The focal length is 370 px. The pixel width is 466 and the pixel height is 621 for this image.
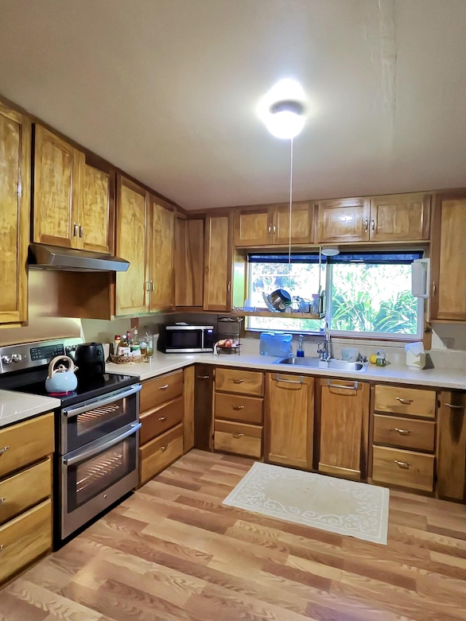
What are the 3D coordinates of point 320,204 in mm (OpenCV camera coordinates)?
(748, -911, 3219)

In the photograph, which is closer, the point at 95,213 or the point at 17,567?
the point at 17,567

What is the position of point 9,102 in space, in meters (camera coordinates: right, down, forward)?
(-1.13, -1.05, 1.87)

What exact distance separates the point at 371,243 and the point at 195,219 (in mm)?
1675

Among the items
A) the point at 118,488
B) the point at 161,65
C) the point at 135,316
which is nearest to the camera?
the point at 161,65

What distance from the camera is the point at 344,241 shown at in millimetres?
3152

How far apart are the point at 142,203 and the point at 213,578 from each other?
2.59 m

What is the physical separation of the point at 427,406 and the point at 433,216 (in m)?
1.43

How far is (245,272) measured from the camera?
3837mm

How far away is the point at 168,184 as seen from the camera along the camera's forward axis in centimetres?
309

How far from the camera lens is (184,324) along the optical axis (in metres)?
3.71

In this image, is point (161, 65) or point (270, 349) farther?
point (270, 349)

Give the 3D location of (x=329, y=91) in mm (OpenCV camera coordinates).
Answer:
(456, -1035, 1762)

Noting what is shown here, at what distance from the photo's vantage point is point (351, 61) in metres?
1.55

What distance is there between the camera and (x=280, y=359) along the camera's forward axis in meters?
3.43

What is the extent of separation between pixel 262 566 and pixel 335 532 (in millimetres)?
552

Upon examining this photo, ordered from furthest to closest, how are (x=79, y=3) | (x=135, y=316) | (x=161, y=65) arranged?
(x=135, y=316) > (x=161, y=65) > (x=79, y=3)

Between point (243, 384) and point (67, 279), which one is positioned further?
point (243, 384)

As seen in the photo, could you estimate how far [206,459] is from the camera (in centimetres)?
325

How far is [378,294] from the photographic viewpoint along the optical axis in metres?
3.43

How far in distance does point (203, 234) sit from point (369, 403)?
2120 mm

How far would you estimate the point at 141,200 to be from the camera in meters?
3.03

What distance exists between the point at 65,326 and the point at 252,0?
7.46 feet
